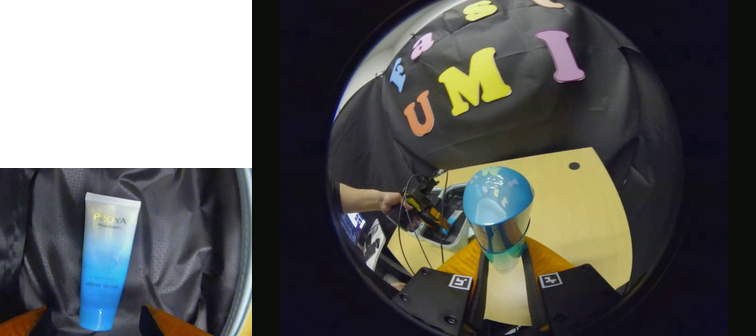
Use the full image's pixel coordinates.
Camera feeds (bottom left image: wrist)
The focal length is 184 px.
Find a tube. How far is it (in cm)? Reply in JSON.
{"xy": [107, 262], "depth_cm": 14.4}
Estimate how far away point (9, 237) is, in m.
0.120
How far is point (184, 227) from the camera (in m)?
0.173
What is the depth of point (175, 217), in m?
0.172
